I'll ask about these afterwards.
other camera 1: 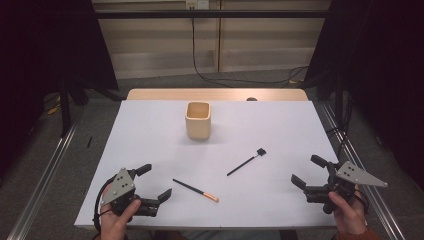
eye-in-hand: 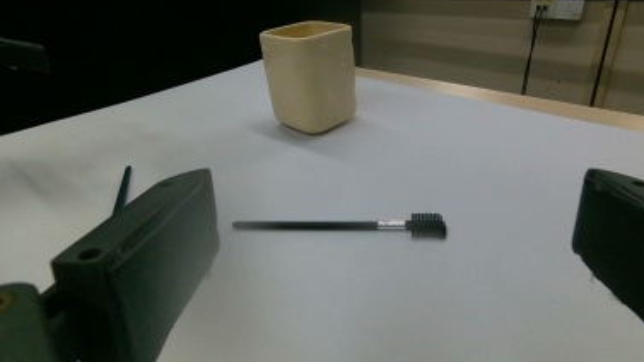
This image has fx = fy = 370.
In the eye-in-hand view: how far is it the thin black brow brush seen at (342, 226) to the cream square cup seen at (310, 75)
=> About 17.7 centimeters
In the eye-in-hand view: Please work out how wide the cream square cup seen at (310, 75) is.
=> About 9.9 centimeters
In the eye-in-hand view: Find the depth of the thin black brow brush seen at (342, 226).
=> About 28.1 centimeters
